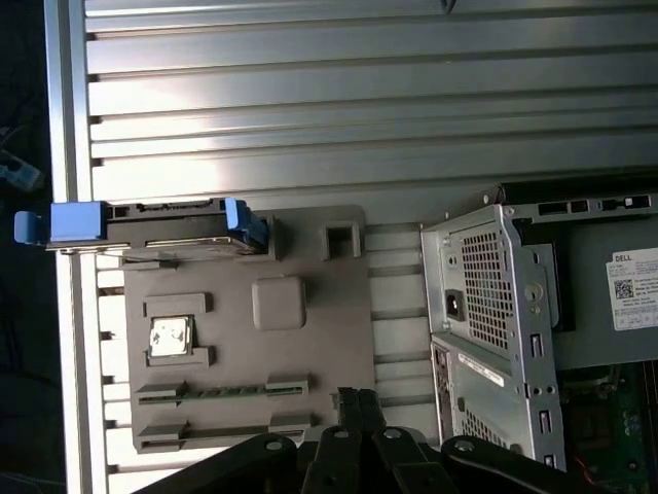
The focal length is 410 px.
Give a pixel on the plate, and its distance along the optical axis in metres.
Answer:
(309, 351), 0.365 metres

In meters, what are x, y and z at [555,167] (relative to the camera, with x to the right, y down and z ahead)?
(0.215, -0.081, 0.383)

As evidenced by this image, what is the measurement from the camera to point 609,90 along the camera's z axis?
38.8cm

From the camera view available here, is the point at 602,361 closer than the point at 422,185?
Yes

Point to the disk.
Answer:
[155,225]

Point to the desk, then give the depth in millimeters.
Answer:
[309, 103], 379 millimeters

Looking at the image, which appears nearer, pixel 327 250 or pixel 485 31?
pixel 327 250

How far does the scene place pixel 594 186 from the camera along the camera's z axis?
212mm

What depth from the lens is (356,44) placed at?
383 millimetres

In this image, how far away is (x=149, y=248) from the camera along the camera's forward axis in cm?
22.6

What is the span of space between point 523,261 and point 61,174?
38.8 cm

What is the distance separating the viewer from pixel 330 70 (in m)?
0.381

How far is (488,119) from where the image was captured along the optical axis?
38.3 centimetres

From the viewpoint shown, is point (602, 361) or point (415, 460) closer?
point (415, 460)

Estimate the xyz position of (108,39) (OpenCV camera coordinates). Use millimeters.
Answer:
(-207, -200, 377)

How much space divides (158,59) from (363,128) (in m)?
0.202

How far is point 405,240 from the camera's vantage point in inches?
14.83

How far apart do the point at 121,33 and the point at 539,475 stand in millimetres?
454

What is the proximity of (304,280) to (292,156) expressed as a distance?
0.376ft

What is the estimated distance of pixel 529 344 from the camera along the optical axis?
0.665 ft
